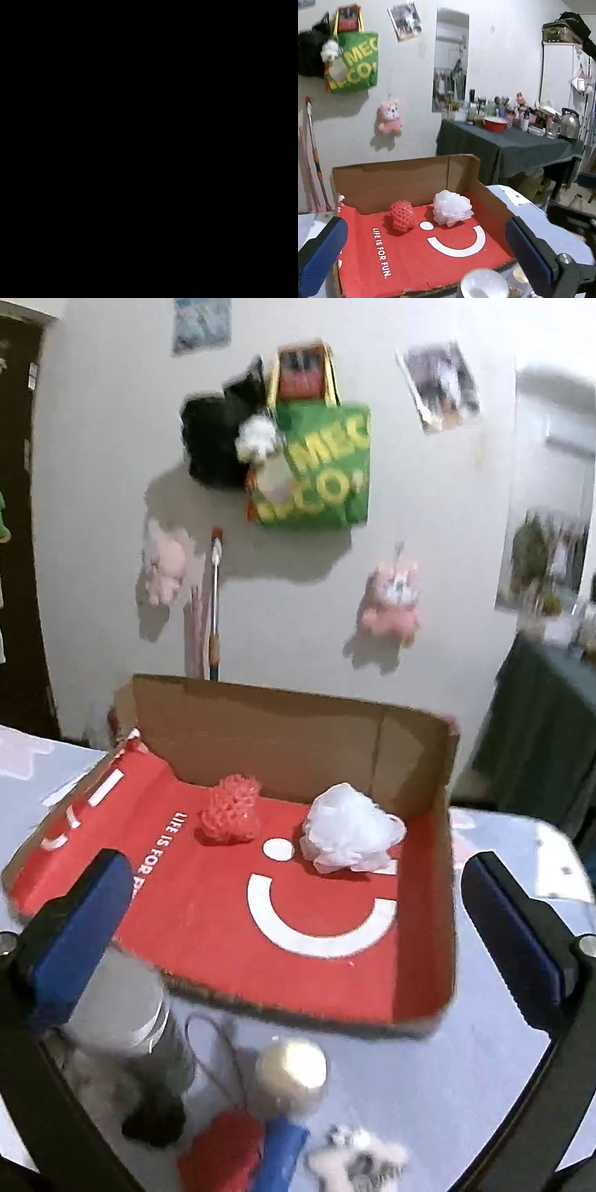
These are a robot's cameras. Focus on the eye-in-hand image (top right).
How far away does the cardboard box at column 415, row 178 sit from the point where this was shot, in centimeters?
45.3 centimeters
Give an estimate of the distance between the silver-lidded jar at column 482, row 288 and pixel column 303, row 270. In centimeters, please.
18.0 centimeters
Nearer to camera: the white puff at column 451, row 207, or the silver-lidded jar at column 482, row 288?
The silver-lidded jar
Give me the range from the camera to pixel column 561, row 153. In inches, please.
51.5 inches
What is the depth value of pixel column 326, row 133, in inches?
44.7 inches
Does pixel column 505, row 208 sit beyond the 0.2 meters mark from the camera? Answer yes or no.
Yes
